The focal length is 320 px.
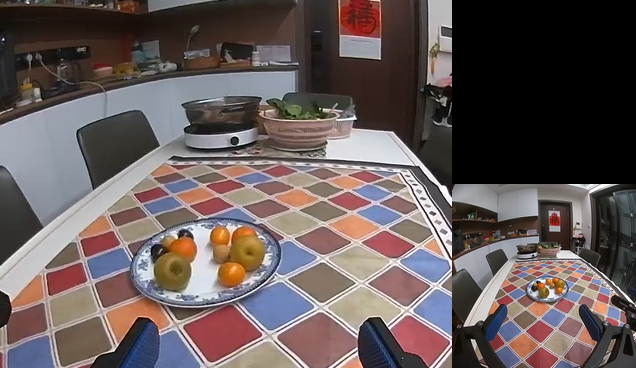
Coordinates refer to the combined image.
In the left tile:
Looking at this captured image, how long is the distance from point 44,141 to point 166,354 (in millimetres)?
1162

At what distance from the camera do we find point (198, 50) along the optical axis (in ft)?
7.64

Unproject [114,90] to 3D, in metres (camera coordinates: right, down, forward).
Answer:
(-0.599, -0.508, 1.613)

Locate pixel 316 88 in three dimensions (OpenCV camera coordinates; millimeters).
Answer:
(689, -766, 2391)

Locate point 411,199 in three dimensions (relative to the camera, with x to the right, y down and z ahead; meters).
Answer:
(0.387, 0.023, 0.599)

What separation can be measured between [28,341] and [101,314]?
111mm

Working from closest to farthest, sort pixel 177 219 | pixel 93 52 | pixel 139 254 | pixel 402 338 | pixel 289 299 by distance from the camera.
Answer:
pixel 402 338 < pixel 289 299 < pixel 139 254 < pixel 177 219 < pixel 93 52

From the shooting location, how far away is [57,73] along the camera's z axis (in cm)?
159.7

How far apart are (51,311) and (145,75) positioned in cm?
205.8

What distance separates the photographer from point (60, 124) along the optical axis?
4.109ft

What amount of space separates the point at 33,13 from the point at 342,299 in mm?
1809

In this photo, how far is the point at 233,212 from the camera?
1.967ft

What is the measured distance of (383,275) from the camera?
0.39 m

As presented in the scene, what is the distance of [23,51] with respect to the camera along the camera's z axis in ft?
4.58

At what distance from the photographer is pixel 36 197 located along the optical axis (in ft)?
3.70

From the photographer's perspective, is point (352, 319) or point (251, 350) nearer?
point (251, 350)

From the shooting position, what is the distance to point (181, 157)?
3.196 feet

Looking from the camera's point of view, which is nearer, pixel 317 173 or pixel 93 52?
pixel 317 173

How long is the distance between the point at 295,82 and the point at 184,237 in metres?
1.81

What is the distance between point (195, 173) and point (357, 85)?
6.484ft

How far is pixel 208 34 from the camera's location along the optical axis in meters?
2.27

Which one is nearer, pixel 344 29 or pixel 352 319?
pixel 352 319

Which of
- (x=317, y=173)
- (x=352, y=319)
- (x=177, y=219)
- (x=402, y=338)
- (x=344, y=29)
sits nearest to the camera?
(x=402, y=338)
